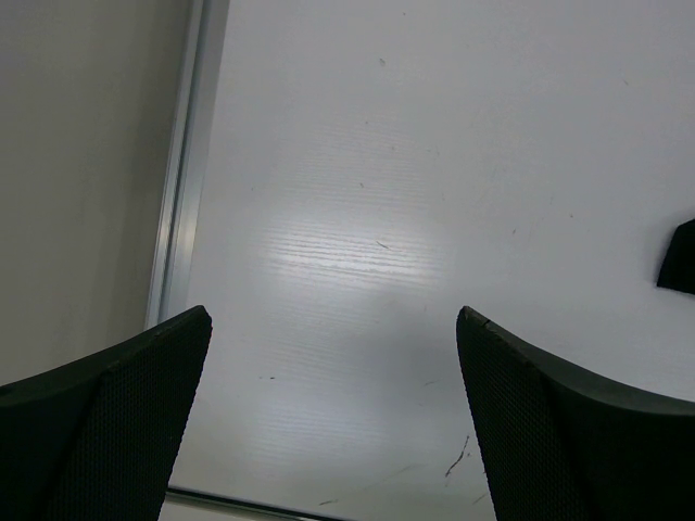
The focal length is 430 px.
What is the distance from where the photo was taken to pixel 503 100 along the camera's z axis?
379 mm

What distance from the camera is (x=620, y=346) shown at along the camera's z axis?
35.8 cm

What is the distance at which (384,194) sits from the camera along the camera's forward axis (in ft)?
1.26

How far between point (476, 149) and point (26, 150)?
1.436 feet

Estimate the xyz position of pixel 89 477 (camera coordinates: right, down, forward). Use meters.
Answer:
(-0.049, 0.040, 0.080)

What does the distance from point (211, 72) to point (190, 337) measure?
14.03 inches

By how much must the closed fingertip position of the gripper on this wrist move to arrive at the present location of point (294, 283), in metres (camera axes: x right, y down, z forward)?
(-0.042, 0.001, 0.238)

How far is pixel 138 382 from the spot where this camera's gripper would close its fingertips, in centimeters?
6.8

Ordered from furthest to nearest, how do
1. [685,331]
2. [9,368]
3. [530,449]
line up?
[9,368] → [685,331] → [530,449]

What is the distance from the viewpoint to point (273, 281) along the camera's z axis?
39.0cm

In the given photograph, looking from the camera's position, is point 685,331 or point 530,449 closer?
point 530,449

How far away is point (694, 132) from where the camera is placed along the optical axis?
0.36 metres

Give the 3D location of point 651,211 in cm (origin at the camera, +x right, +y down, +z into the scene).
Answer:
(26.0, -4.6, 36.2)

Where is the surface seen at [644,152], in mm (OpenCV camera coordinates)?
(257, -97, 365)

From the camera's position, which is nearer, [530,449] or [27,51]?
[530,449]

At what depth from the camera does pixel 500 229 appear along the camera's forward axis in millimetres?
373

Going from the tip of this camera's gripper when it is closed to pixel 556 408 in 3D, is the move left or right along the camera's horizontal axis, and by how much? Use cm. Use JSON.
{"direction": "right", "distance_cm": 4.3}

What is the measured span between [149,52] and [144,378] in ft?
1.37

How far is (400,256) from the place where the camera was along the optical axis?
380 mm

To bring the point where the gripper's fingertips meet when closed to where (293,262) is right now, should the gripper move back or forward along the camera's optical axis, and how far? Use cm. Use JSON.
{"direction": "forward", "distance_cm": 23.9}

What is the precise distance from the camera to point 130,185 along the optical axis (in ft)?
1.34

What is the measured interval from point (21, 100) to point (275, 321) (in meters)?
0.34

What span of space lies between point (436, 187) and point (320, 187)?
0.10 m

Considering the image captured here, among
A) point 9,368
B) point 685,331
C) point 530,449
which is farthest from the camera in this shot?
point 9,368

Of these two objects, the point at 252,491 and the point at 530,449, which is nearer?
the point at 530,449

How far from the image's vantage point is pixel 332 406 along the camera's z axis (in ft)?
1.24

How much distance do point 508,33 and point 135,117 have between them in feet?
1.18
